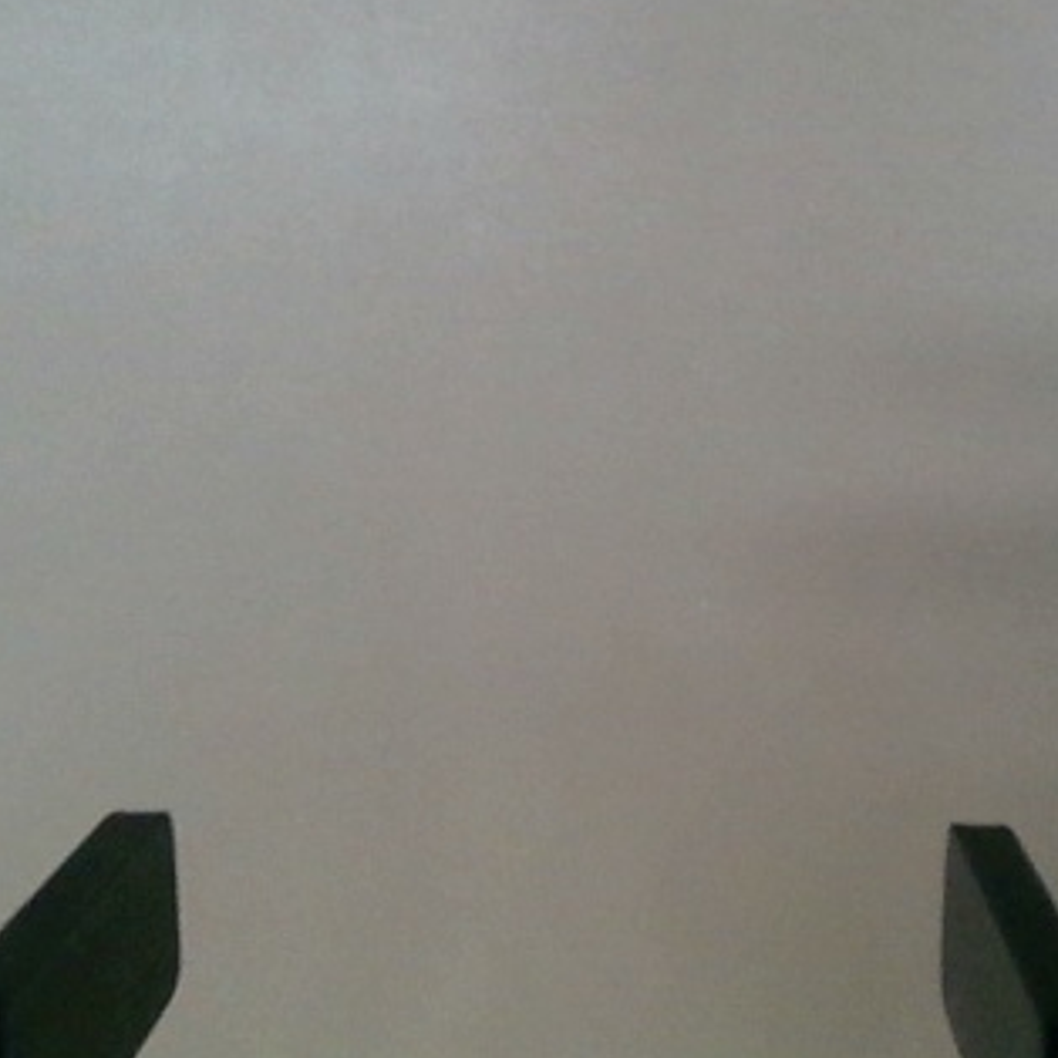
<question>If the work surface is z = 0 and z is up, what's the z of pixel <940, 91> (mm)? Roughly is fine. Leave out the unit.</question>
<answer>0</answer>
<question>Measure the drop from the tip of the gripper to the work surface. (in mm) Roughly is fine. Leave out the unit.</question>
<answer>464</answer>
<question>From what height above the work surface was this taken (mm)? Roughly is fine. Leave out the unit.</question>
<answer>617</answer>
